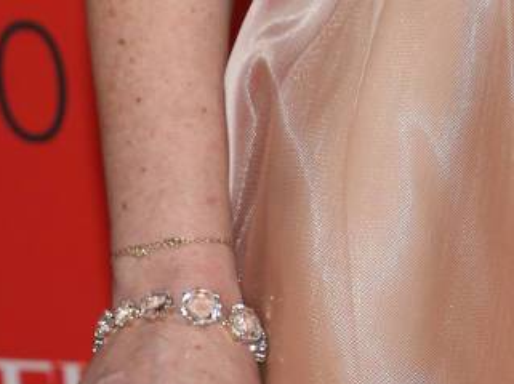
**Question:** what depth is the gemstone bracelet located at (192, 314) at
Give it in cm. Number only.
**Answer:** 103.7

